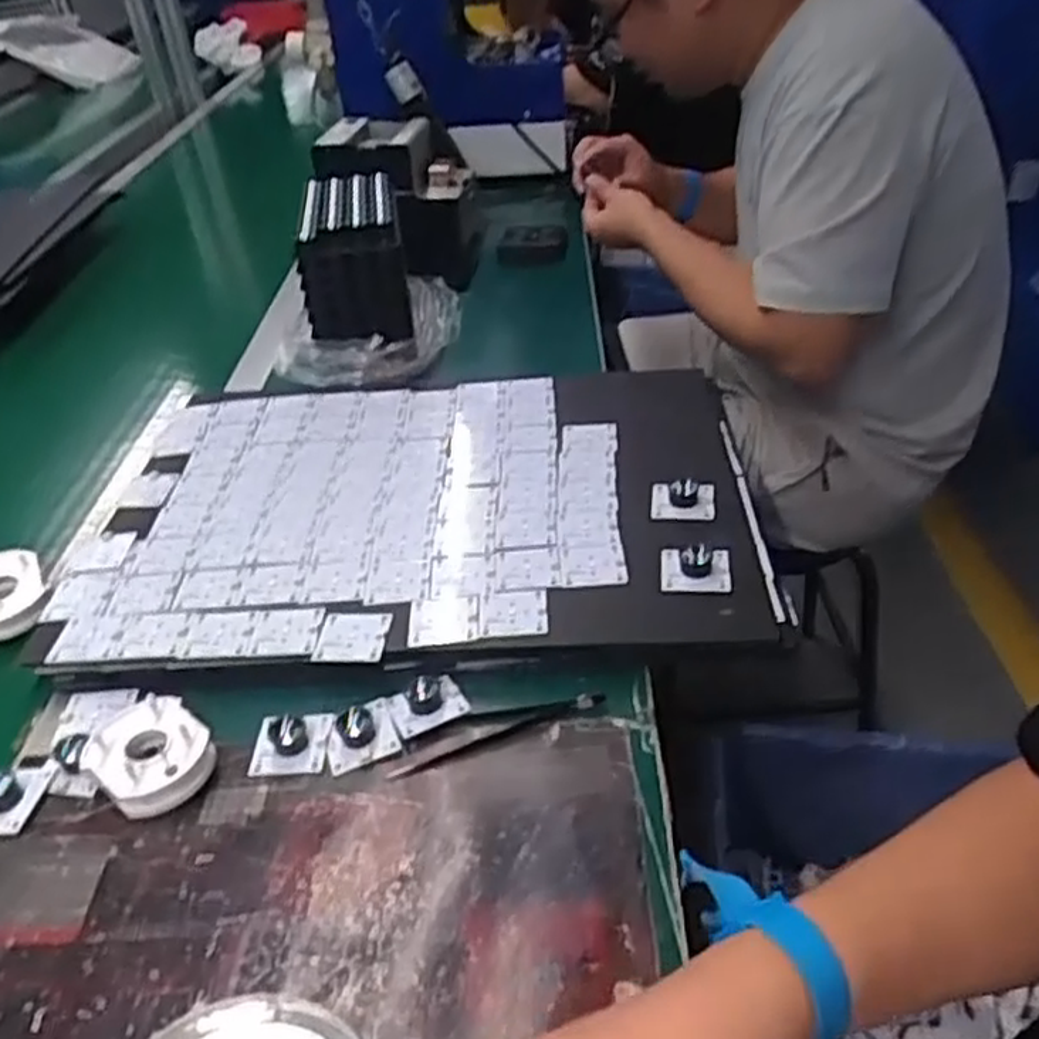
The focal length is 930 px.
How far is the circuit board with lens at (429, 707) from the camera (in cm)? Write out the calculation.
Edges: (391, 719), (459, 688)
Physical size: about 4.6 cm
Size in the image = sqrt((459 - 391)^2 + (719 - 688)^2) = 75 px
Depth = focal length * physical size / size in the image = 930 * 4.6 / 75 = 57.0 cm
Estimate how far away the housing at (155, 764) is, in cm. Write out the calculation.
Edges: (110, 800), (197, 717)
Physical size: about 6.9 cm
Size in the image = sqrt((197 - 110)^2 + (800 - 717)^2) = 120 px
Depth = focal length * physical size / size in the image = 930 * 6.9 / 120 = 53.5 cm
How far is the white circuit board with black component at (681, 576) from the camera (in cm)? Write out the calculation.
Edges: (660, 571), (731, 571)
Physical size: about 4.7 cm
Size in the image = 731 - 660 = 71 px
Depth = focal length * physical size / size in the image = 930 * 4.7 / 71 = 61.6 cm
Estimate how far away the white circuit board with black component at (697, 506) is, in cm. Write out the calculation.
Edges: (650, 500), (715, 501)
Physical size: about 4.7 cm
Size in the image = sqrt((715 - 650)^2 + (501 - 500)^2) = 65 px
Depth = focal length * physical size / size in the image = 930 * 4.7 / 65 = 67.2 cm
